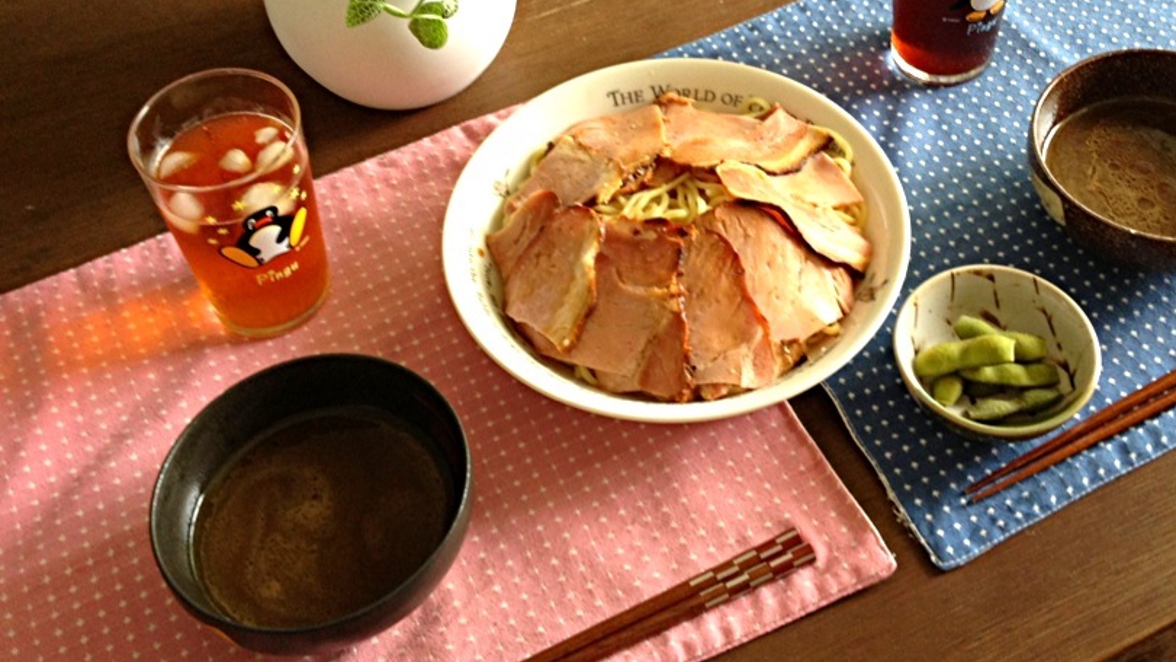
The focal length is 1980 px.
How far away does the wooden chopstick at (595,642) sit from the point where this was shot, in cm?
~81 centimeters
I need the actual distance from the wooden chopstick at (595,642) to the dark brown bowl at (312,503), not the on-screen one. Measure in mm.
~129 millimeters
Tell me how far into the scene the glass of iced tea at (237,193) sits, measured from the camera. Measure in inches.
~34 inches
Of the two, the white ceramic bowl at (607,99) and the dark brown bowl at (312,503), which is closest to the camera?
the dark brown bowl
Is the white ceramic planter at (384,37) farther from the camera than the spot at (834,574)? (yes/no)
yes
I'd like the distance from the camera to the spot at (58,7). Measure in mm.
~1051 millimeters
